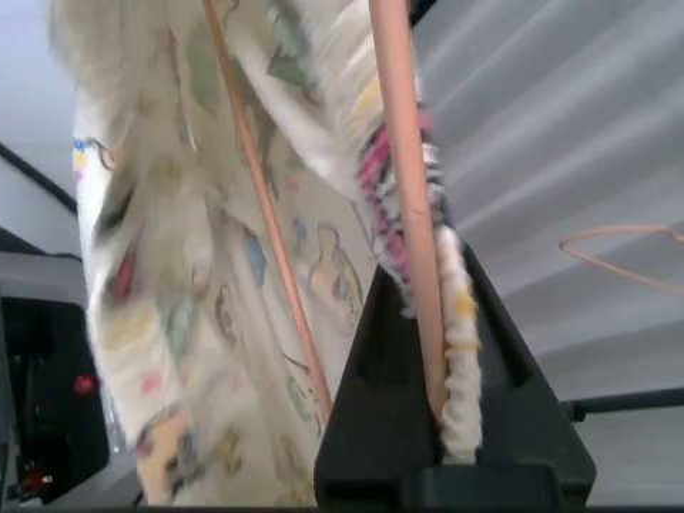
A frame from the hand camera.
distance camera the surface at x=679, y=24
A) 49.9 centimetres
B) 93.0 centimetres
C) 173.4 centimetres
B)
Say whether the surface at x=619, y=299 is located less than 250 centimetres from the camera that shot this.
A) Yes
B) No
A)
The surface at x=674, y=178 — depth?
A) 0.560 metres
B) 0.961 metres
B)
